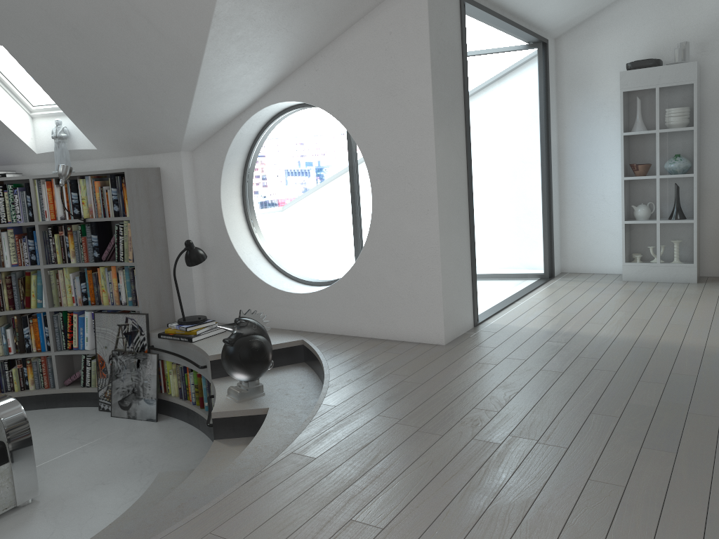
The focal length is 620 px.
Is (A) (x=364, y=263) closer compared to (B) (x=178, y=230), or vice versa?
(A) (x=364, y=263)

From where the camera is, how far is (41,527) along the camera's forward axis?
3.55m

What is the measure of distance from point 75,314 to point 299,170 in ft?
98.1

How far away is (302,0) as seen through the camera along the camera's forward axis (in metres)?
3.69

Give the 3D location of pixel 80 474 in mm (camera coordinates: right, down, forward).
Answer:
(-1877, 1507, 4185)

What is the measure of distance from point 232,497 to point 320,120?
3358 cm

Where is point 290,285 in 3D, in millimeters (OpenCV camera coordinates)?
(-564, 281, 5078)

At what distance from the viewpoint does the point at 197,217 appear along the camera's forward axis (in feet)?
17.5

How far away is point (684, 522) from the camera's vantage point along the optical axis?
79.2 inches

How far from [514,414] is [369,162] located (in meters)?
2.08

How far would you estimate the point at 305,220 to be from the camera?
982 inches

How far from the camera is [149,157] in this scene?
5364 mm

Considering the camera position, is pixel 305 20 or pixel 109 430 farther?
pixel 109 430

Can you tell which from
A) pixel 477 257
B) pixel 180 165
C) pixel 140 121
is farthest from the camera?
pixel 477 257

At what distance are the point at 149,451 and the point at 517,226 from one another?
2489 cm

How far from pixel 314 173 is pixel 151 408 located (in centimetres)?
3052

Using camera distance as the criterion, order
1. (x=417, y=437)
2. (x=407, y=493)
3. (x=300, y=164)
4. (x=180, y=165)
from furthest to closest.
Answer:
(x=300, y=164)
(x=180, y=165)
(x=417, y=437)
(x=407, y=493)

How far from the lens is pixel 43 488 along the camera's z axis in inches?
159

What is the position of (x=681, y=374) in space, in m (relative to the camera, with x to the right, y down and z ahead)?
(1.75, 0.67, 3.37)

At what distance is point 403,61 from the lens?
4109 mm

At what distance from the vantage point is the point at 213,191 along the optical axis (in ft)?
17.0

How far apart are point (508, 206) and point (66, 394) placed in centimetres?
2431

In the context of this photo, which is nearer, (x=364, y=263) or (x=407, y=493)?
(x=407, y=493)
